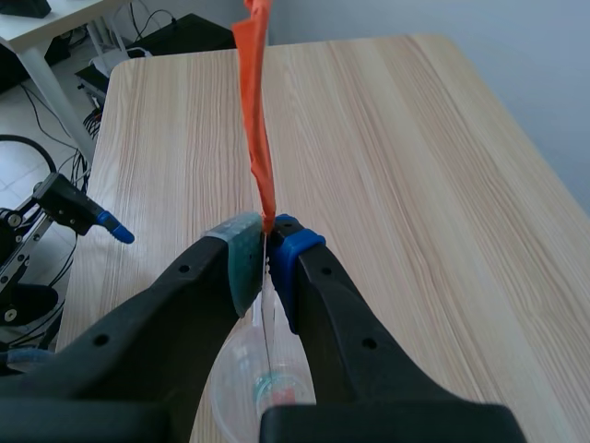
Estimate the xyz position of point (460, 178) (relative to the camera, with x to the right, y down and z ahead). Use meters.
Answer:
(0.210, -0.054, 0.473)

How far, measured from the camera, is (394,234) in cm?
42.2

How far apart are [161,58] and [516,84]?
0.704 meters

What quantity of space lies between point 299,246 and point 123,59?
119.9 centimetres

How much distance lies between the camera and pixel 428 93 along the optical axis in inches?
22.54

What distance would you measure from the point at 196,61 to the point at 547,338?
62.5 centimetres

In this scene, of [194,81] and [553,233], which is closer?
[553,233]

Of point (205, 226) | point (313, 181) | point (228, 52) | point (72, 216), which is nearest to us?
point (72, 216)

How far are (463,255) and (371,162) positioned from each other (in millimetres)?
165

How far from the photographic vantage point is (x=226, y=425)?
0.309m

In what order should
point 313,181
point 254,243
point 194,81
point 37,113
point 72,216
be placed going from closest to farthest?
point 254,243 → point 72,216 → point 313,181 → point 194,81 → point 37,113

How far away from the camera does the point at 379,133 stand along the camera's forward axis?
518 mm

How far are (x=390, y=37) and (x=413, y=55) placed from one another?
6.8 cm

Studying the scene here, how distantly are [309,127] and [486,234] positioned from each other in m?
0.274

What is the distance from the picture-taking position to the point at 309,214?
0.436 m

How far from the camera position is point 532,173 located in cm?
48.1

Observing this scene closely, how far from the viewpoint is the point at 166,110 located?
535mm

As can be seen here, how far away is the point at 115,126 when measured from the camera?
1.684ft

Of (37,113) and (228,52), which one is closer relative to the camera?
(228,52)

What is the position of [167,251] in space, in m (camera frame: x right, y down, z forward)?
(-0.149, 0.036, 0.403)

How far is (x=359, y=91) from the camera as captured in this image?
22.43 inches

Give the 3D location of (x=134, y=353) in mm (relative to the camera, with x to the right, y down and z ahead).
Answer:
(-30, 24, 64)

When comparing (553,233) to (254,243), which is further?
(553,233)
